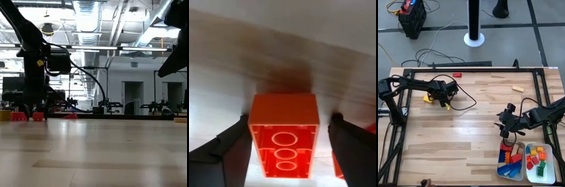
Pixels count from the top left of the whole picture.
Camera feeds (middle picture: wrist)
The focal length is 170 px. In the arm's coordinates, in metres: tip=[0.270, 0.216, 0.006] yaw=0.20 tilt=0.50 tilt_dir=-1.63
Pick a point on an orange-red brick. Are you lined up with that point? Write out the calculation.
Orange-red brick: pixel (284, 136)
Going straight down, the gripper lands at: (290, 124)
Offset right in the picture ≈ -0.003 m
Offset up in the picture ≈ 0.013 m, ignoring height (the point only appears below the landing spot because of the viewpoint)
Picture right, in the arm's axes = (cos(yaw), sin(yaw)) = (cos(0.20), sin(0.20)) = (0.980, 0.199)
Picture up, in the arm's axes = (-sin(yaw), cos(yaw)) = (-0.199, 0.980)
Move = offset right × picture right + offset up × picture up = -0.003 × (0.980, 0.199) + 0.013 × (-0.199, 0.980) = (-0.006, 0.012) m
Target = tip + move = (0.270, 0.216) + (-0.006, 0.012) = (0.264, 0.228) m
Distance to move = √((-0.006)² + 0.012²) = 0.013 m
Lined up (within 0.02 m)? 0.013 < 0.02, so yes
